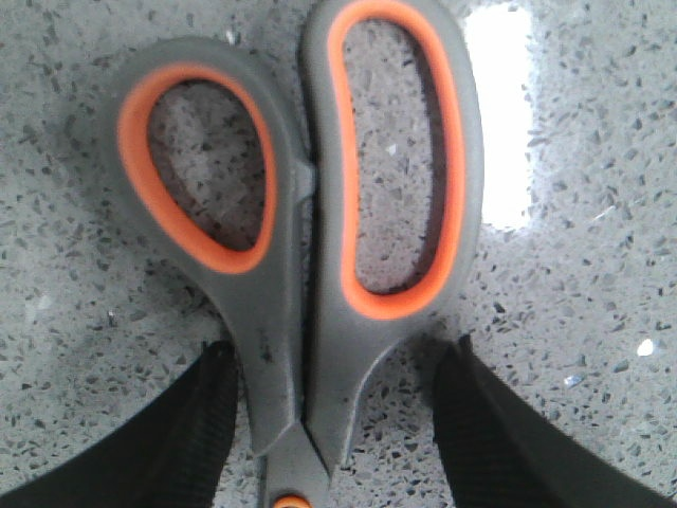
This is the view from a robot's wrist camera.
**Depth-wise, point (x=497, y=431) or point (x=333, y=173): which comes first? Tell me briefly.**
Point (x=497, y=431), I think.

**Is the camera closer to point (x=607, y=339) than to point (x=314, y=35)?**
No.

**Can you tell if point (x=80, y=359) is more than 7 inches away from the camera?**
No.

**Not the pixel distance, the real one: how far is point (x=497, y=431) from point (x=333, y=173)? Tell me briefly.**
roughly 2.2 inches

**Distance between point (x=654, y=311) and point (x=314, y=35) please
Tell me briefly.**
Just about 3.8 inches.

**Let me know the depth of point (x=654, y=311). Answer in a sentence.**
The camera is 4.7 inches from point (x=654, y=311).

